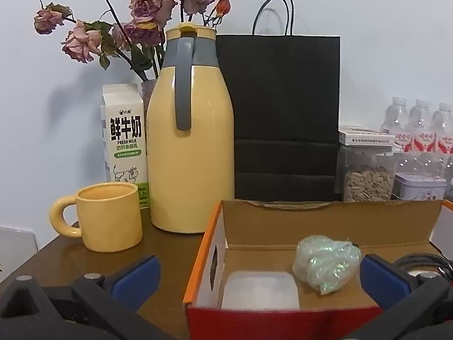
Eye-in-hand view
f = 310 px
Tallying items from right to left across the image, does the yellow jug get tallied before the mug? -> yes
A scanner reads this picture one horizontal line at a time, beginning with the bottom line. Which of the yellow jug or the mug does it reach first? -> the mug
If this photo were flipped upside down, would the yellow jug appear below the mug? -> yes
